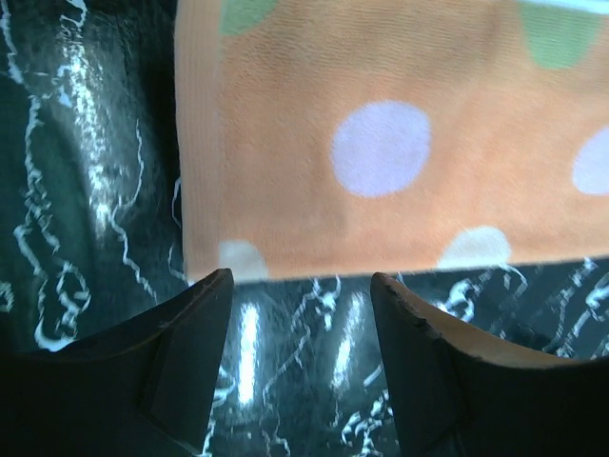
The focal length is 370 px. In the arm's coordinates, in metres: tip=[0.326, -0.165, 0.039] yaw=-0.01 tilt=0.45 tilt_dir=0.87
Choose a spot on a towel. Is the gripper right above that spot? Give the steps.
Towel: at (360, 135)
Spot straight below the gripper: (284, 244)
Error right in the image ≈ 0.033 m
Error up in the image ≈ 0.049 m
Image right, in the arm's axes = (cos(yaw), sin(yaw)) = (cos(-0.01), sin(-0.01)) = (1.000, -0.010)
Image up, in the arm's axes = (-sin(yaw), cos(yaw)) = (0.010, 1.000)
Move = error right × image right + error up × image up = 0.033 × (1.000, -0.010) + 0.049 × (0.010, 1.000) = (0.033, 0.049) m
New position = tip + move = (0.326, -0.165) + (0.033, 0.049) = (0.359, -0.116) m
Distance to move = √(0.033² + 0.049²) = 0.059 m
Lined up (within 0.02 m)? 0.059 ≥ 0.02, so no
